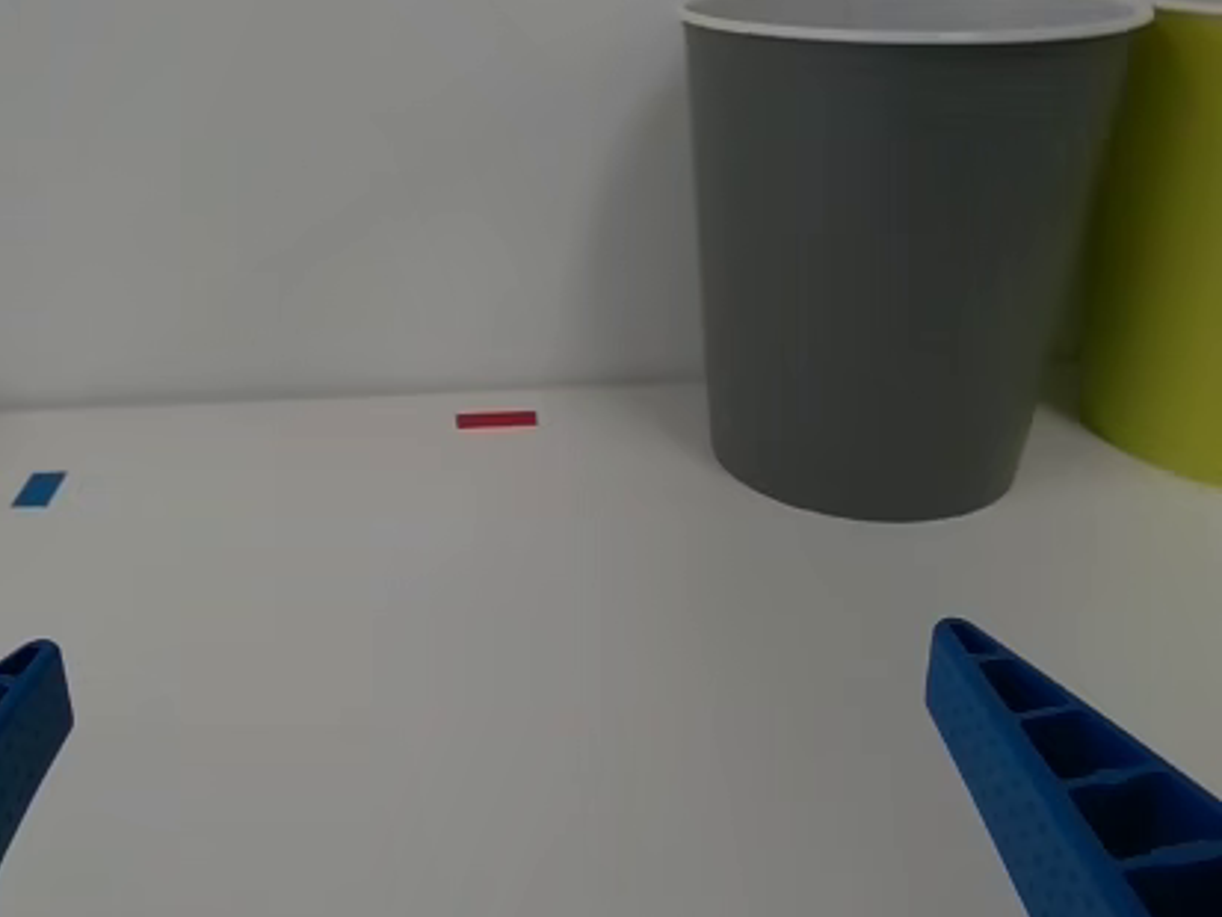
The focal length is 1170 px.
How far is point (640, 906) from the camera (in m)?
0.339
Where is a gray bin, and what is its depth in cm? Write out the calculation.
Pixel: (900, 255)
Endpoints: (699, 251), (1078, 251)
Size in the image = 1078 - 699 = 379 px
Physical size ~ 16.5 cm
Depth = focal length * physical size / size in the image = 1170 * 16.5 / 379 = 50.9 cm
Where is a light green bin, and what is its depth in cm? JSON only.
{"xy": [1173, 226], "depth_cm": 53.8}
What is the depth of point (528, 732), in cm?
41.1
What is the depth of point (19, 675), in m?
0.140
